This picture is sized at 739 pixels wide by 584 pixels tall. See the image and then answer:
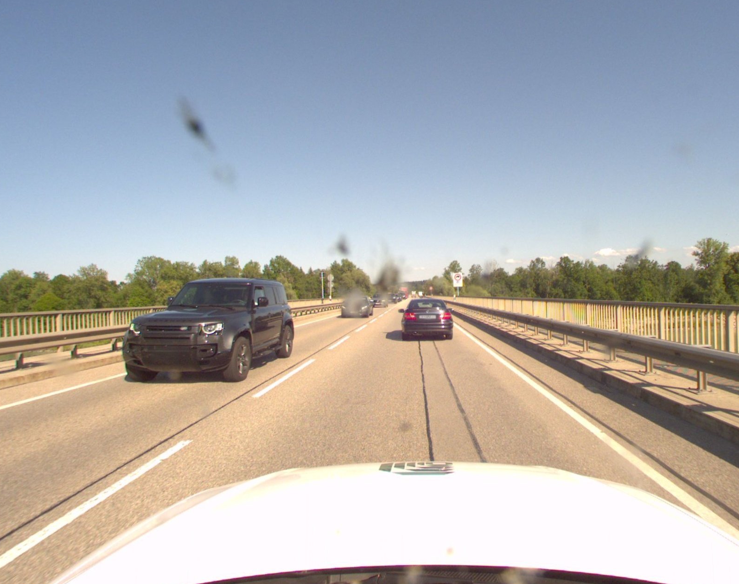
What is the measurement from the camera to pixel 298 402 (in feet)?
21.3

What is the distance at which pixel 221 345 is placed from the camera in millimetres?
8163

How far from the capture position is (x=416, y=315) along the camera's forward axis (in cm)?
1371

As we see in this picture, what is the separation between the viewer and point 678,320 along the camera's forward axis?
7.82 metres

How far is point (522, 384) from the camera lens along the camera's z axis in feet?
23.7

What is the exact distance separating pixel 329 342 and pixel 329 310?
2410 centimetres

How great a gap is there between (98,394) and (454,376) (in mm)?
5818

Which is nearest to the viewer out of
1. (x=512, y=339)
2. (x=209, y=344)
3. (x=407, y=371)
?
(x=209, y=344)

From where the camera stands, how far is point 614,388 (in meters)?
6.66

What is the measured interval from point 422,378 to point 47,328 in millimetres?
9026

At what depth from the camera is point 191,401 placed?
6.75 metres

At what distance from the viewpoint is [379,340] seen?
14.8 m

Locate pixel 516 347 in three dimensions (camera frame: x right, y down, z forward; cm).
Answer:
(405, 150, 1198)

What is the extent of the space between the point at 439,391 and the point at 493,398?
89cm

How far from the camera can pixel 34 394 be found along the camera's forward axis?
7592 millimetres

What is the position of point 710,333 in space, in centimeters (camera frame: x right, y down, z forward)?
(562, 67, 691)

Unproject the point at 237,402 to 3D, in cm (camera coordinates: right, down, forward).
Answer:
(-188, 157, 672)

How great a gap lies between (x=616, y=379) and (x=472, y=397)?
2.40m

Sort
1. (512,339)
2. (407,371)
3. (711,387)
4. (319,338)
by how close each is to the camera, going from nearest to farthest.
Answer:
(711,387) → (407,371) → (512,339) → (319,338)

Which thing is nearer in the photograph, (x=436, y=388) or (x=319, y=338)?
(x=436, y=388)

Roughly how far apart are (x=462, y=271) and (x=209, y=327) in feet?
144

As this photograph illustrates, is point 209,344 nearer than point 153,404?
No

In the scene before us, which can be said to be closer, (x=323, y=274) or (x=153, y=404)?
(x=153, y=404)
